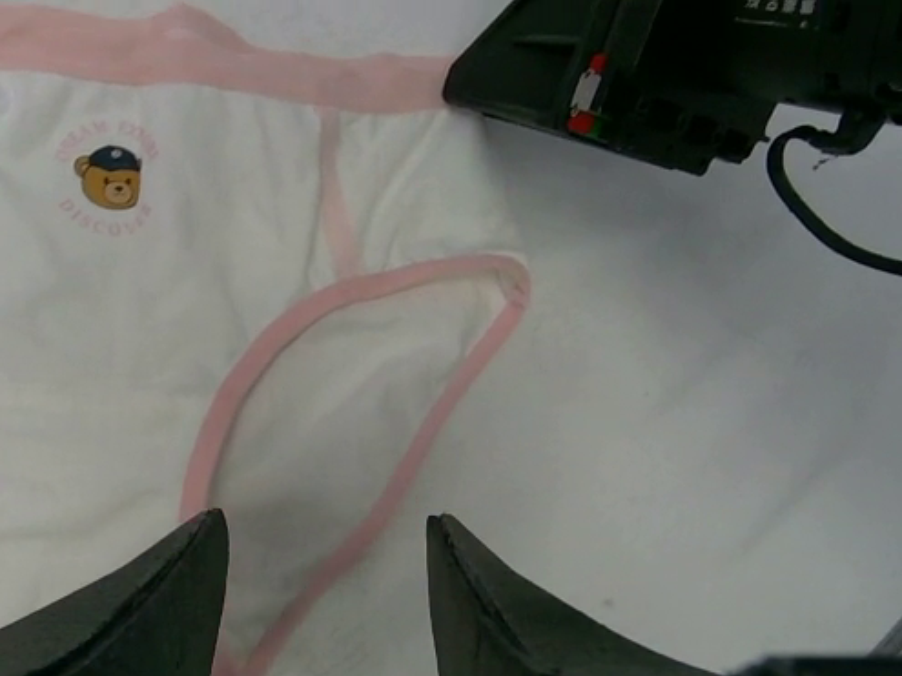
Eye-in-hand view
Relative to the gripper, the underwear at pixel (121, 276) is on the left.
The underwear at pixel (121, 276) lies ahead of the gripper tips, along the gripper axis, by 109 millimeters.
